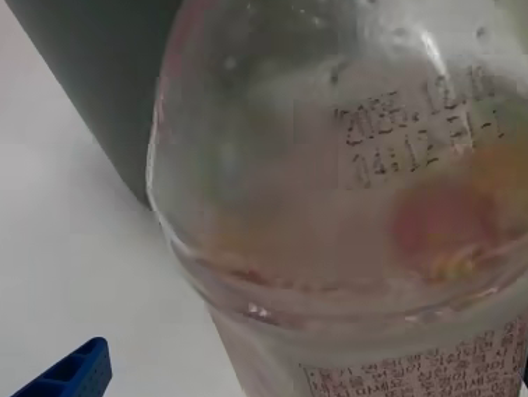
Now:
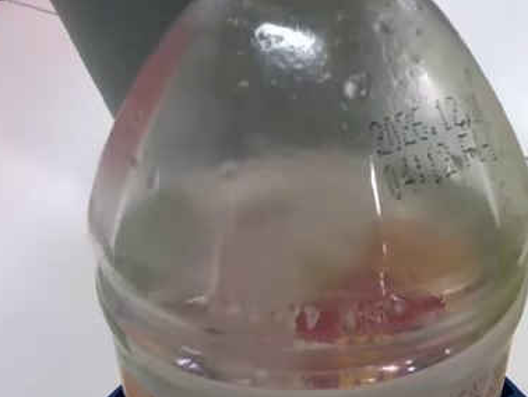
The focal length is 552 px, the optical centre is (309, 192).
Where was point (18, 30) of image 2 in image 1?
out of view
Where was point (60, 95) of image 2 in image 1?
[17, 73]
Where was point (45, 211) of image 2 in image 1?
[1, 189]
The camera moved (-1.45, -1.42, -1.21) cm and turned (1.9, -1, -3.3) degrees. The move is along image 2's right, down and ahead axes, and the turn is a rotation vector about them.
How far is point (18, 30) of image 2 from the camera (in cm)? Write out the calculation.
Same point in image 1: out of view, so can't triangulate
Depth by eye: about 62.7 cm
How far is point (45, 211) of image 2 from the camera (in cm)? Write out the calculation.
Same point in image 1: (1, 189)
Lens distortion: small
Without the rotation = (1, 189) rotated by (-1.9, 1, 3.3) degrees = (14, 190)
Parallax in x = 14 - 45 = -31 px
Pixels from centre = 14 - 309 = -295 px
Depth = (focal length * move right - pixels from centre * move ahead) / parallax = (552 * (-1.45) - (-295) * (-1.21)) / (-31) = (-800.4 - 356.95) / (-31) = -1157.35 / (-31) = 37.3 cm
